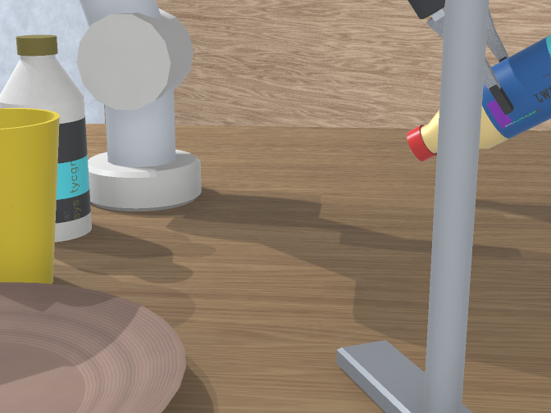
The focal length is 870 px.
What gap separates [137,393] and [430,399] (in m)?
0.135

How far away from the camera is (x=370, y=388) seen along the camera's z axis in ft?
1.402

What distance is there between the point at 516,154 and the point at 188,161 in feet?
1.284

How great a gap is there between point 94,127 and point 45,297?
0.630m

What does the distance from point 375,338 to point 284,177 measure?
38.0cm

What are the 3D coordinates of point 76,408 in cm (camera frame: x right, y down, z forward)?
(-9.5, 9.6, 41.2)

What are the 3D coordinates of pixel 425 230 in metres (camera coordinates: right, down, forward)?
(0.119, 0.019, 0.695)

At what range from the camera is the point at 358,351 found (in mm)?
454

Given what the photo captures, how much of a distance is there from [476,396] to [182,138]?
0.670m

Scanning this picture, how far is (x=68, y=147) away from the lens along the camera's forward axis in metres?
0.653

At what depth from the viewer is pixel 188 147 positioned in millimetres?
999

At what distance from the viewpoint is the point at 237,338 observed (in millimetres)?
497

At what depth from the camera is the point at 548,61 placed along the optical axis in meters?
0.680

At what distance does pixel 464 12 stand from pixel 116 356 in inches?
9.72

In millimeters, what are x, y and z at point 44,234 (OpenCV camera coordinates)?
(-149, 18, 557)

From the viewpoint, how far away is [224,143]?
1017 millimetres

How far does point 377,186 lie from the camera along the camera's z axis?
82.8 cm

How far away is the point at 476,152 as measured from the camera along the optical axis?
1.165 feet
